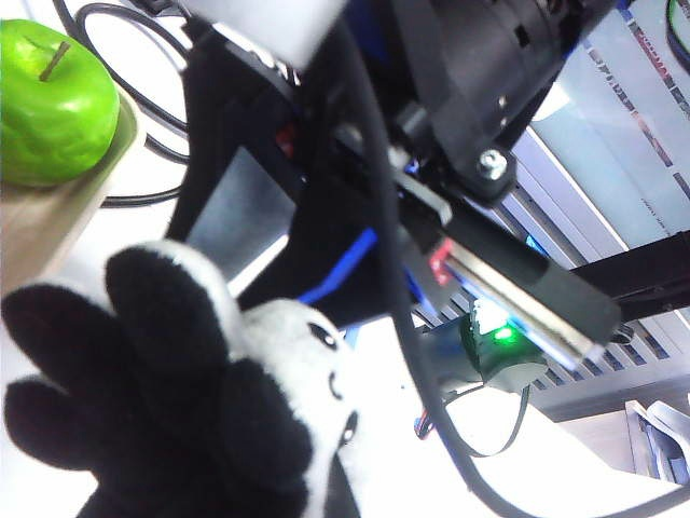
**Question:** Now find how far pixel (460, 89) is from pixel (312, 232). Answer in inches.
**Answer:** roughly 2.1 in

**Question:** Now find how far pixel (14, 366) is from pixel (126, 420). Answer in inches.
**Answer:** roughly 7.9 in

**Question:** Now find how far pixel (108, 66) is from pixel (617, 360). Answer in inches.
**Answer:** roughly 47.3 in

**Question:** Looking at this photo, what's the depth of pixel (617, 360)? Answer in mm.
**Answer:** roughly 1167 mm

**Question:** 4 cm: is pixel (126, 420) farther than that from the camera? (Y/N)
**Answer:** Y

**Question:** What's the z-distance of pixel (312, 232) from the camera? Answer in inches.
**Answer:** roughly 4.8 in

